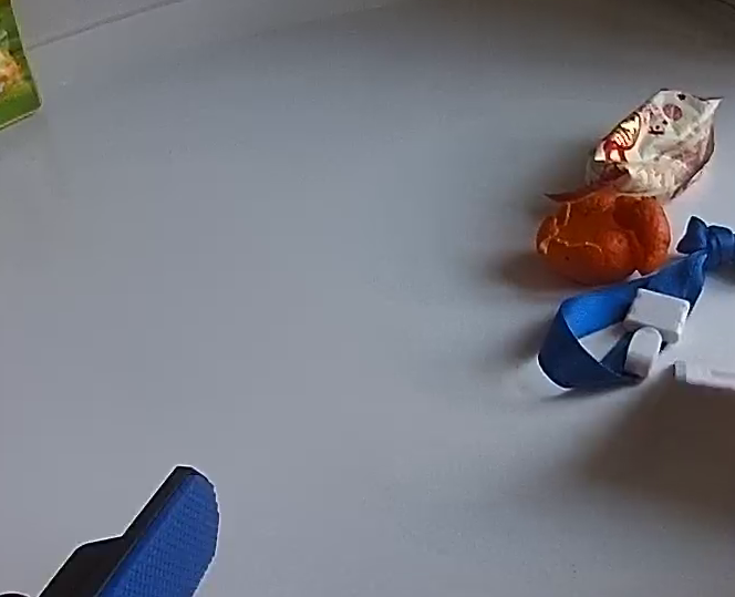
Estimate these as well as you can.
Query: Is the distance from the camera to the surface at (112, 361) smaller than the distance from the camera to the surface at (361, 143)? Answer yes or no.
Result: Yes
Query: What's the z-distance of the surface at (116, 144) from the camera? (in cm)
Result: It's roughly 37.7 centimeters from the lens.
Query: Can you measure the surface at (112, 361) to the surface at (124, 545)? (in cm)
Result: Estimated: 16.7 centimeters.
Query: Taking the surface at (629, 497) as the closer one, how much farther is the surface at (198, 202)? (in cm)
Result: 14.0 centimeters farther.
Query: Range to the surface at (725, 226)? (in cm)
Result: The surface at (725, 226) sits about 26.0 centimeters away.
